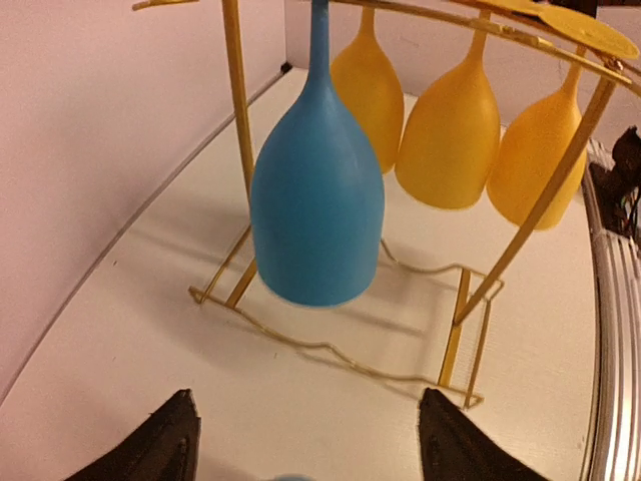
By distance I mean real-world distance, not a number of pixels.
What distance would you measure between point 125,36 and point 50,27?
12.0 cm

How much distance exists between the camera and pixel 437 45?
24.74 inches

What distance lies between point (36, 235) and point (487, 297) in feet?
1.94

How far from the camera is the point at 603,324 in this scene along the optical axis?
0.37 m

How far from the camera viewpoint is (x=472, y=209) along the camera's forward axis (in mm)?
494

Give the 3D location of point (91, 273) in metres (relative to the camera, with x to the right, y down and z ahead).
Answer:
(-0.318, 0.055, 0.423)

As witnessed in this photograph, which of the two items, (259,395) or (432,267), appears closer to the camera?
(259,395)

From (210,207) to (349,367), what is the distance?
0.989ft

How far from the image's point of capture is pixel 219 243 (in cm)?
45.6

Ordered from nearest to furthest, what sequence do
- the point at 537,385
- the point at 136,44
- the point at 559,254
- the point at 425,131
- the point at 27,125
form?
the point at 425,131
the point at 27,125
the point at 537,385
the point at 136,44
the point at 559,254

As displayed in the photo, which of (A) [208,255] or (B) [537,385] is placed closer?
(B) [537,385]

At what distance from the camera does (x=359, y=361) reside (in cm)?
35.8

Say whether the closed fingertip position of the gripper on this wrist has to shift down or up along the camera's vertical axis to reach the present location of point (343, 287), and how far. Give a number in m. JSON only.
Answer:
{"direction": "up", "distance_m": 0.024}

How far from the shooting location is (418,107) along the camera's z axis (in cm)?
23.9

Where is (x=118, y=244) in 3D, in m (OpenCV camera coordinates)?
(-0.288, 0.013, 0.455)

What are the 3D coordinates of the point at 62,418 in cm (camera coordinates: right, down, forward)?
(-30.2, 22.2, 29.6)

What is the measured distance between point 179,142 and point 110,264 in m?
0.25

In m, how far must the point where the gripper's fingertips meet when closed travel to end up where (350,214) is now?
0.09

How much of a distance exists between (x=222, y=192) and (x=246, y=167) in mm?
244

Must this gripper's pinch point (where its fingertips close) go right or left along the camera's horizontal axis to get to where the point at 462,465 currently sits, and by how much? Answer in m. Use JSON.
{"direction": "right", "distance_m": 0.034}

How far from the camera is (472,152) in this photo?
224mm

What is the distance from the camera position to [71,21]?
276mm

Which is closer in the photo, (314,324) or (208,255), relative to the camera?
(314,324)

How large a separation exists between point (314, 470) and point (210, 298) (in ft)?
0.76

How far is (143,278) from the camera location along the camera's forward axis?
42.0 centimetres

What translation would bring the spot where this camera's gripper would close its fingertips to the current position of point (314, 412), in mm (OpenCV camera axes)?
(4, 132, 231)

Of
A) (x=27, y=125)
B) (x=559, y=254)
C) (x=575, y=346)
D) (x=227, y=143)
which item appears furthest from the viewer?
(x=227, y=143)
